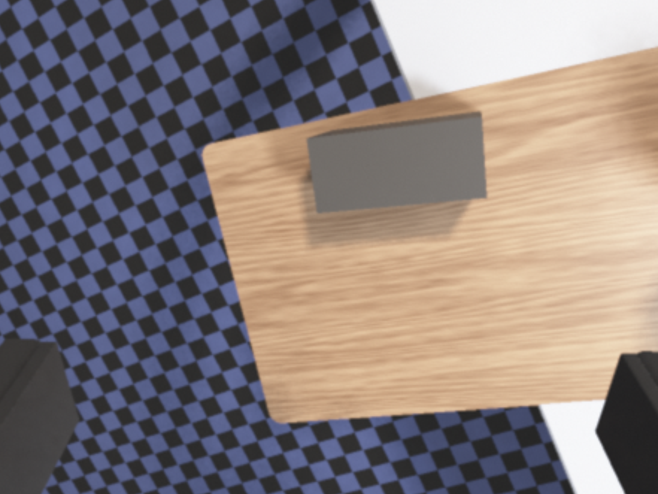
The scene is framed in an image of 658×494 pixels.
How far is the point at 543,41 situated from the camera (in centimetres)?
33.0

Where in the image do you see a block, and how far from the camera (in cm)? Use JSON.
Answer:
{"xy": [399, 163], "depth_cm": 30.4}

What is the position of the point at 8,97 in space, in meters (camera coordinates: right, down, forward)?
(-0.746, -0.346, 1.404)

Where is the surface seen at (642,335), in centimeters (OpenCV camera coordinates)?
(18.8, 5.3, 35.6)

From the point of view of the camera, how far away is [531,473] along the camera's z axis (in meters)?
1.344

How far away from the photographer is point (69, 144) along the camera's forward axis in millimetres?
1398

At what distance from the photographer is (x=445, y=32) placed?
0.340m

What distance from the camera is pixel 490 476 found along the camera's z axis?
1370 millimetres

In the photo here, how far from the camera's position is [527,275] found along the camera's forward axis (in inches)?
14.30

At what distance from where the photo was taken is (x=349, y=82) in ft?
3.992

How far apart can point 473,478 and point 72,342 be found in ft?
3.485

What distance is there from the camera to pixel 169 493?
5.261 ft
